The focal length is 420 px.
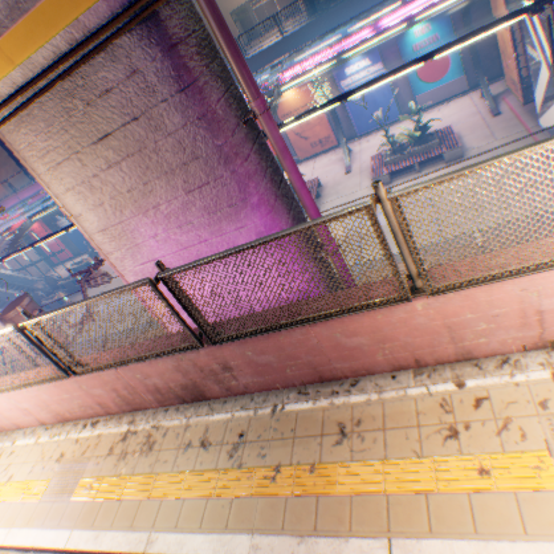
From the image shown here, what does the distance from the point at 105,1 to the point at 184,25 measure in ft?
3.18

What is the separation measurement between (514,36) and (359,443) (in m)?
21.9

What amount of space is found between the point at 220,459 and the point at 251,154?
4.02 metres

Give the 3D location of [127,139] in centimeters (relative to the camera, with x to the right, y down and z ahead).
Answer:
(-199, -181, 542)

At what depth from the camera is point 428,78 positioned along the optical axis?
948 inches

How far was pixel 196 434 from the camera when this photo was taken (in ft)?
18.8

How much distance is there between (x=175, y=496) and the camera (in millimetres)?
5094

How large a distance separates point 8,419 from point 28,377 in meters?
1.96

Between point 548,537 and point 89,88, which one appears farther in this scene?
point 89,88

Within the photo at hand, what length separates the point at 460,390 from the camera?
15.0ft

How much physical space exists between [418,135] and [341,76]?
23.5 feet

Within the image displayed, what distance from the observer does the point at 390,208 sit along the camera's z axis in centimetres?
388

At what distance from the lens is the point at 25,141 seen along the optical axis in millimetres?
5633

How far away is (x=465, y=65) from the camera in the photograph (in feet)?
77.4

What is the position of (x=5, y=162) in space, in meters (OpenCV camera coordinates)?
(-26.98, -11.39, 39.51)

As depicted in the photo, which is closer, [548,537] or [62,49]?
[548,537]

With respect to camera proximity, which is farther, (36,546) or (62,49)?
(36,546)

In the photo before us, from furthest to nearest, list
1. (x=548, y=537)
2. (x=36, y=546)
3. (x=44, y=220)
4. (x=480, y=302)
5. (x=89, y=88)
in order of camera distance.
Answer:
(x=44, y=220), (x=36, y=546), (x=89, y=88), (x=480, y=302), (x=548, y=537)

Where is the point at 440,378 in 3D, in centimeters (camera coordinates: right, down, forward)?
(173, 109, 476)

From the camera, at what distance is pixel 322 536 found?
4.05 metres

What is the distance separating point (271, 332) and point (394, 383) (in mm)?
1509

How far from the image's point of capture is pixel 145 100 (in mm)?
5051

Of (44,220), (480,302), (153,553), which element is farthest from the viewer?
(44,220)
